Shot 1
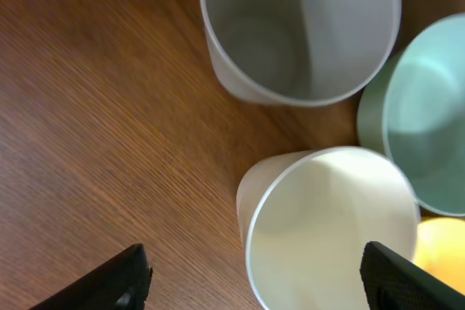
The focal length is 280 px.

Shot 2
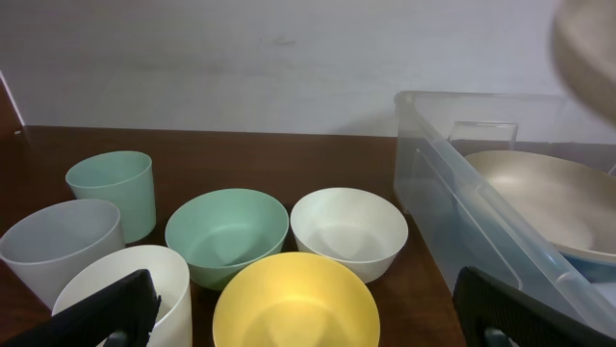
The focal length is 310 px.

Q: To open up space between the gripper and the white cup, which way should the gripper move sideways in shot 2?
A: Right.
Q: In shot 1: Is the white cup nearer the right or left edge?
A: Right.
